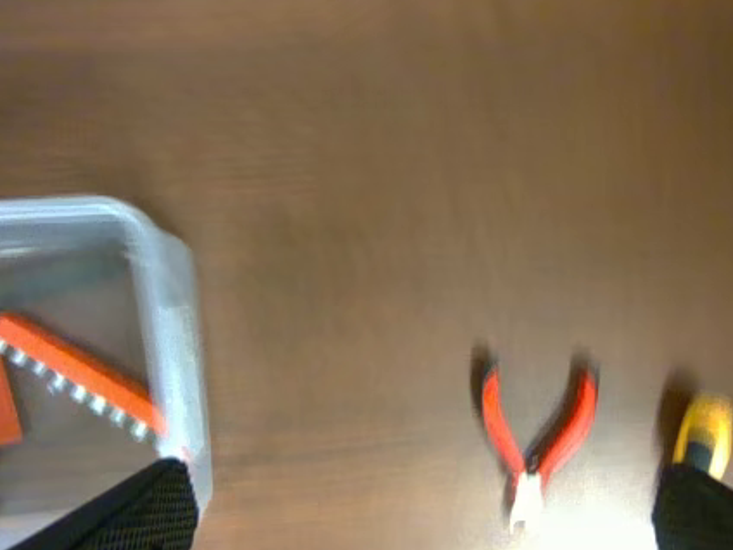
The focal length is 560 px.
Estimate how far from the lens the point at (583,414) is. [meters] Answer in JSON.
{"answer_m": 0.342}
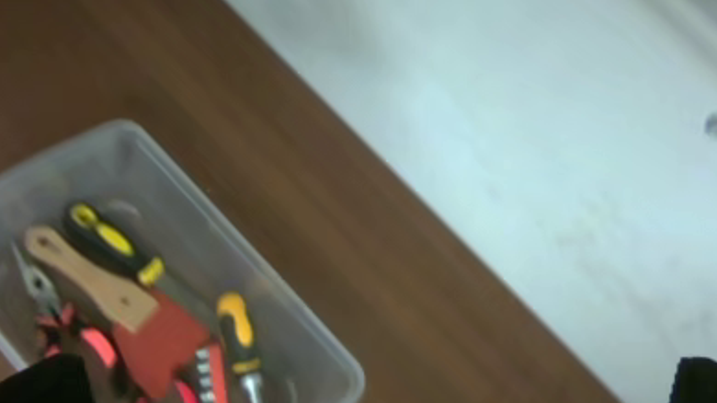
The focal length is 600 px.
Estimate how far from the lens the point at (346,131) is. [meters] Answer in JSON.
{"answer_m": 0.743}
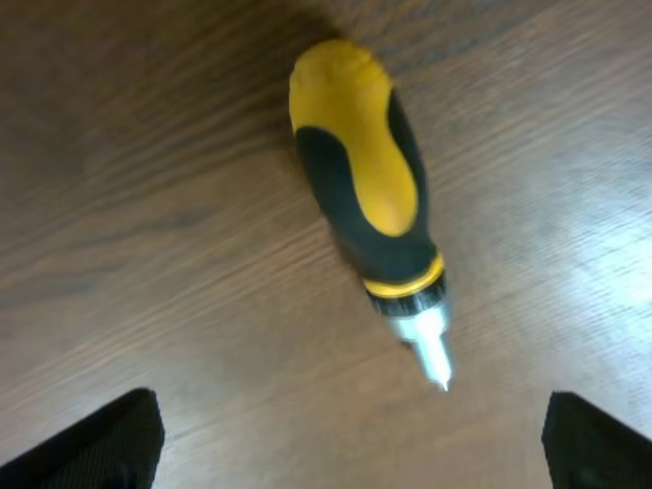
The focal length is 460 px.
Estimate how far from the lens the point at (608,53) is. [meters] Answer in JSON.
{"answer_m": 0.119}
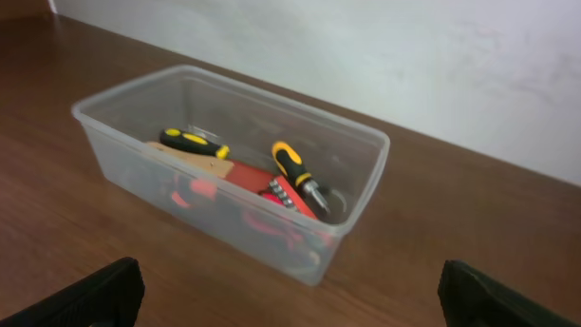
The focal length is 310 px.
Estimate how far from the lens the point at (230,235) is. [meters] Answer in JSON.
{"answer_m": 0.317}
